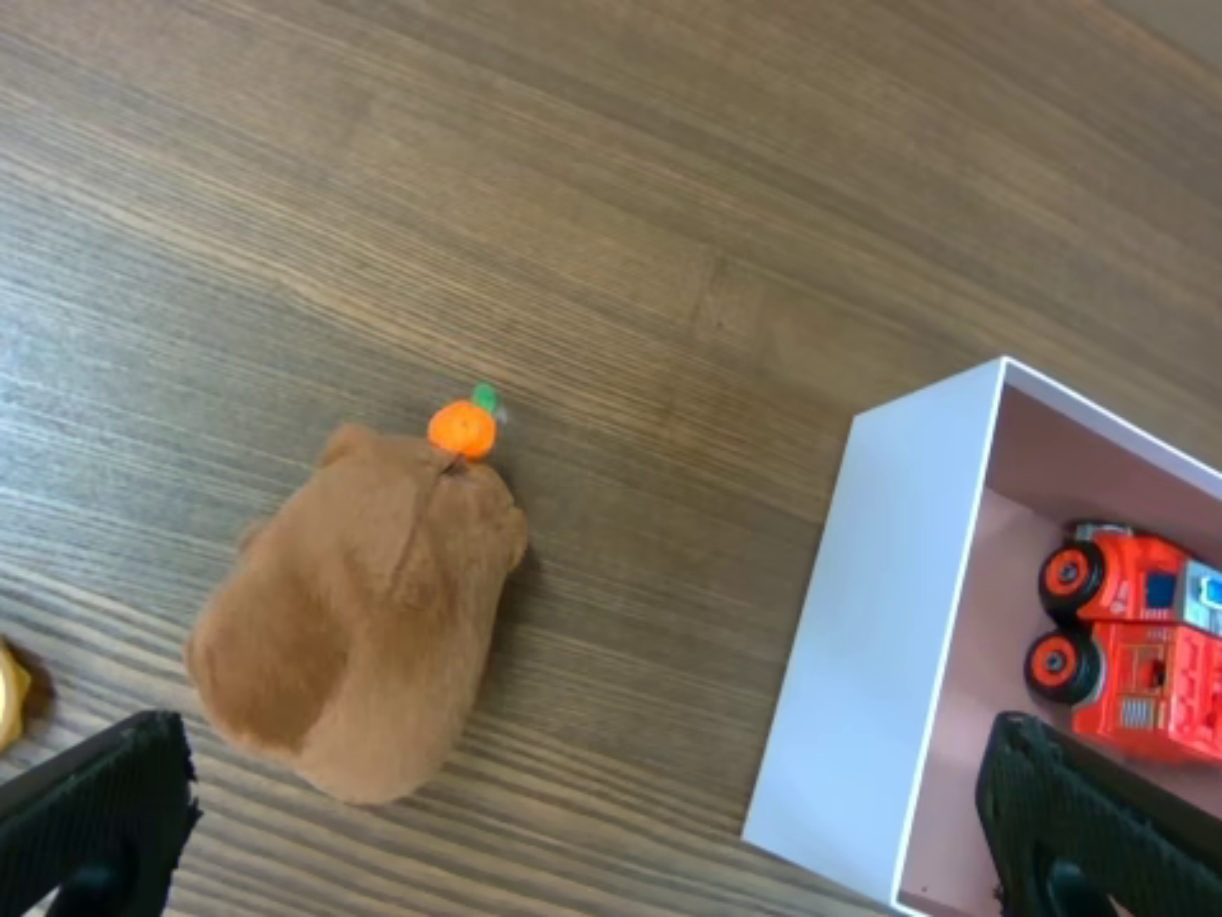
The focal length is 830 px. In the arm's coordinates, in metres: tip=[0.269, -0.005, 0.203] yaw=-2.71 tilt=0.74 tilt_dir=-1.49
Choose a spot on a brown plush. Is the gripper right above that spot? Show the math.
Brown plush: at (342, 635)
Where the gripper would land: (429, 694)
Error right in the picture: about -0.025 m
Error up in the picture: about 0.015 m
Picture right, in the arm's axes = (cos(yaw), sin(yaw)) = (cos(-2.71), sin(-2.71)) = (-0.908, -0.418)
Picture up, in the arm's axes = (-sin(yaw), cos(yaw)) = (0.418, -0.908)
Move = error right * picture right + error up * picture up = -0.025 * (-0.908, -0.418) + 0.015 * (0.418, -0.908) = (0.029, -0.003) m
New position = tip + move = (0.269, -0.005) + (0.029, -0.003) = (0.298, -0.008) m
Distance to move = sqrt(0.029^2 + (-0.003)^2) = 0.029 m
Lined up (within 0.02 m)? 0.029 >= 0.02, so no
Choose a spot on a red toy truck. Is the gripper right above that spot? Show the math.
Red toy truck: at (1144, 661)
Where the gripper would land: (429, 694)
Error right in the picture: about 0.292 m
Error up in the picture: about 0.010 m
Picture right, in the arm's axes = (cos(yaw), sin(yaw)) = (cos(-2.71), sin(-2.71)) = (-0.908, -0.418)
Picture up, in the arm's axes = (-sin(yaw), cos(yaw)) = (0.418, -0.908)
Move = error right * picture right + error up * picture up = 0.292 * (-0.908, -0.418) + 0.010 * (0.418, -0.908) = (-0.261, -0.131) m
New position = tip + move = (0.269, -0.005) + (-0.261, -0.131) = (0.008, -0.136) m
Distance to move = sqrt((-0.261)^2 + (-0.131)^2) = 0.292 m
Lined up (within 0.02 m)? 0.292 >= 0.02, so no
